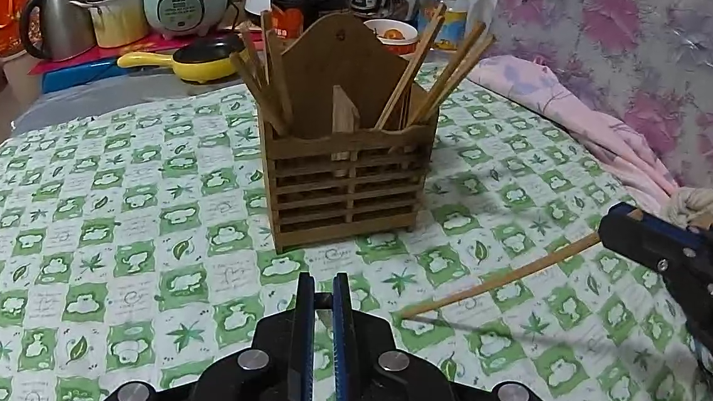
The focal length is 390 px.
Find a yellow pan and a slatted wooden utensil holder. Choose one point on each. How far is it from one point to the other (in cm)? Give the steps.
Yellow pan: pixel (201, 62), depth: about 65.4 cm
Slatted wooden utensil holder: pixel (329, 184), depth: about 32.1 cm
Difference in the image plane: about 32.2 cm
Depth difference = 65.4 - 32.1 = 33.3 cm
Straight-line distance = sqrt(difference in the image plane^2 + depth difference^2) = sqrt(32.2^2 + 33.3^2) = 46.3 cm
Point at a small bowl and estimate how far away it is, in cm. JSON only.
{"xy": [385, 23], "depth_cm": 76.7}
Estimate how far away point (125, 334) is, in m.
0.269
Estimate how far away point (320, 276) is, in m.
0.333
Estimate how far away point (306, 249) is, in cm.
35.7
